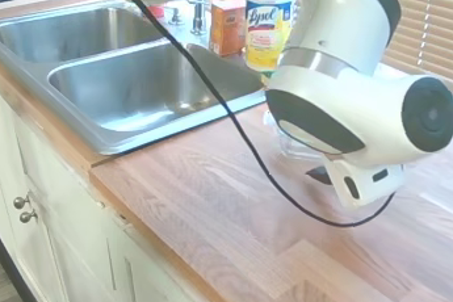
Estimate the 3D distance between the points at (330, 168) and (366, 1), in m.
0.255
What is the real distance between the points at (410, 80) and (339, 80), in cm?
6.2
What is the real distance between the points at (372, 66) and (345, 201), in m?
0.231
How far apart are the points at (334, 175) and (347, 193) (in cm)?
3.1
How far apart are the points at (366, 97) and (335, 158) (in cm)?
14.4
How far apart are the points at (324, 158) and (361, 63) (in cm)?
21.9
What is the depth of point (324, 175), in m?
0.729
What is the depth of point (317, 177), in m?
0.761
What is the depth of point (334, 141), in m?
0.491
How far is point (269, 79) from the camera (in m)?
0.506
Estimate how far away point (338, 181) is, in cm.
67.6
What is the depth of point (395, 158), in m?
0.494
